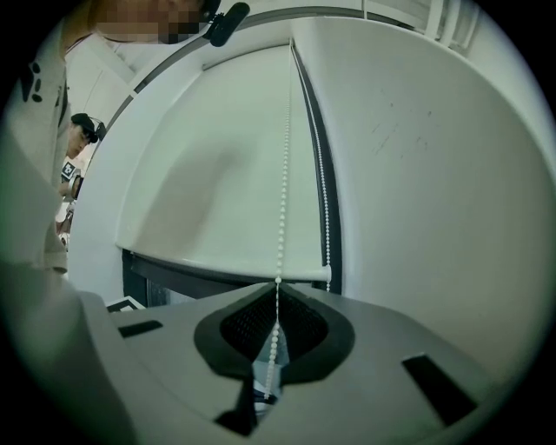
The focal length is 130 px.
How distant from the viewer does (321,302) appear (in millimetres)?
71

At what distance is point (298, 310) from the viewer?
0.254 ft

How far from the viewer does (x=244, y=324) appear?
0.213 feet

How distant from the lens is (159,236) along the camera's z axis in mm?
206

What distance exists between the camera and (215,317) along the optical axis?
5.5cm

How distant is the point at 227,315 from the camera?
0.058 m

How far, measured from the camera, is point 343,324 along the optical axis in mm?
51

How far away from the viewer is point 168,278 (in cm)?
31.4

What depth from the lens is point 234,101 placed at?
33.0cm
